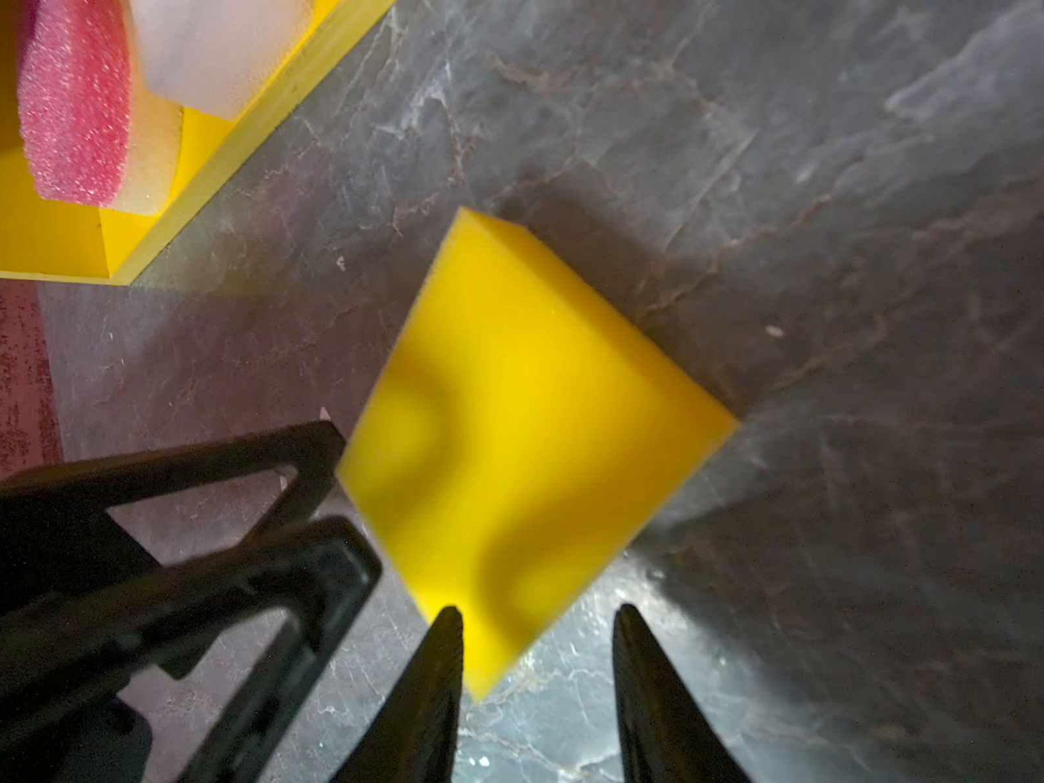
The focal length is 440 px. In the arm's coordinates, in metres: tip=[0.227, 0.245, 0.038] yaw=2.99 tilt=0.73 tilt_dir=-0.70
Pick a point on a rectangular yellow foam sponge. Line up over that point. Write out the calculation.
Rectangular yellow foam sponge: pixel (533, 430)
Where the gripper would land: (529, 629)
Gap right in the picture ≈ 0.001 m
Gap up in the picture ≈ 0.041 m
Picture right, in the arm's axes = (cos(yaw), sin(yaw)) = (cos(2.99), sin(2.99)) = (-0.989, 0.151)
Picture up, in the arm's axes = (-sin(yaw), cos(yaw)) = (-0.151, -0.989)
Move = gap right * picture right + gap up * picture up = 0.001 * (-0.989, 0.151) + 0.041 * (-0.151, -0.989) = (-0.007, -0.040) m
Goal = tip + move = (0.227, 0.245) + (-0.007, -0.040) = (0.220, 0.205) m
Length of the move = sqrt((-0.007)^2 + (-0.040)^2) = 0.041 m
Already lined up (within 0.02 m)? 0.041 >= 0.02, so no
